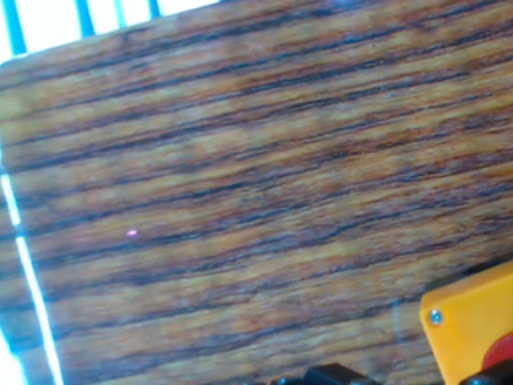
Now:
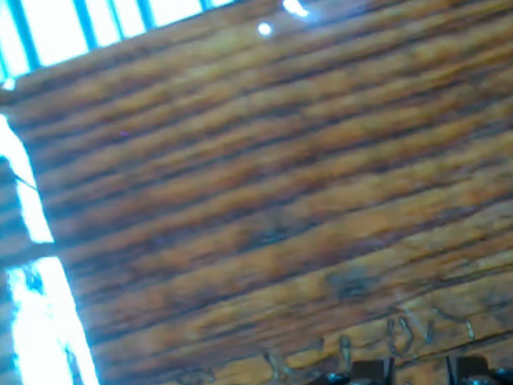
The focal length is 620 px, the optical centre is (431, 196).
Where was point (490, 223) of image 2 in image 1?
[267, 358]
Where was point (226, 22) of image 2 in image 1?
out of view
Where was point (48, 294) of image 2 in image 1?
out of view
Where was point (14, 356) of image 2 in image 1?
out of view
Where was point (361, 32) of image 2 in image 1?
[129, 115]
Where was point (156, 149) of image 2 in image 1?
out of view
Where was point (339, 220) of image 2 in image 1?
[87, 337]
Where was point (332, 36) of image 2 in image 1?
[94, 117]
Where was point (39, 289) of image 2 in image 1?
out of view
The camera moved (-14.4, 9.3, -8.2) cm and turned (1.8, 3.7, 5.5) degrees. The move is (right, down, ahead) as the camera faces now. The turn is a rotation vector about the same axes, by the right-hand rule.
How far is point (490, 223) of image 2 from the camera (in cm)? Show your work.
In image 1: (267, 358)
Lens distortion: small
Without the rotation = (267, 358) rotated by (-1.8, -3.7, -5.5) degrees = (240, 400)
Disparity in x = 240 − 490 = -250 px
Pixels from centre = 240 − 431 = -191 px
Depth = (focal length × move right − pixels from centre × move ahead) / disparity = (620 × (-14.4) − (-191) × (-8.2)) / (-250) = (-8928 − 1566.2) / (-250) = -10494.2 / (-250) = 42.0 cm
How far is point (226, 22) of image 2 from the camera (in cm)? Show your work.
In image 1: out of view, so can't triangulate
Depth by eye ≈ 41.1 cm
